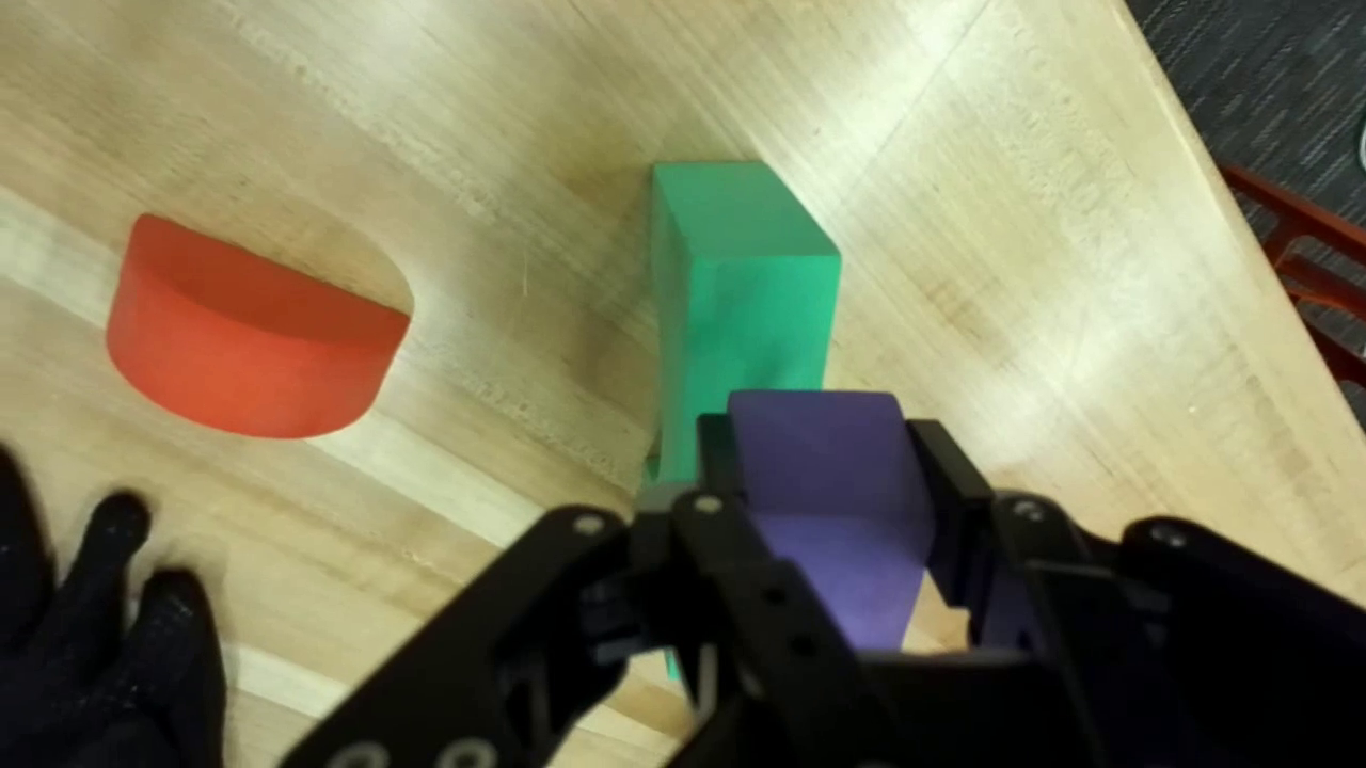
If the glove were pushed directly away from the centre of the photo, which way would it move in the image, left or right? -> left
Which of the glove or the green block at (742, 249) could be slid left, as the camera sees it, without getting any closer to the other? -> the glove
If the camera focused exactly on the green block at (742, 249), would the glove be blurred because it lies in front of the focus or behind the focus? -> behind the focus
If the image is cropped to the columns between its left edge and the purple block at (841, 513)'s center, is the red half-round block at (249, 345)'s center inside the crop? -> yes
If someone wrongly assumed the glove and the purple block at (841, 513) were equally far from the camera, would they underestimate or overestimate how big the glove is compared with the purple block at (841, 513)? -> underestimate
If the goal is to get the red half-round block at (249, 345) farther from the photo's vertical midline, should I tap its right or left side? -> right
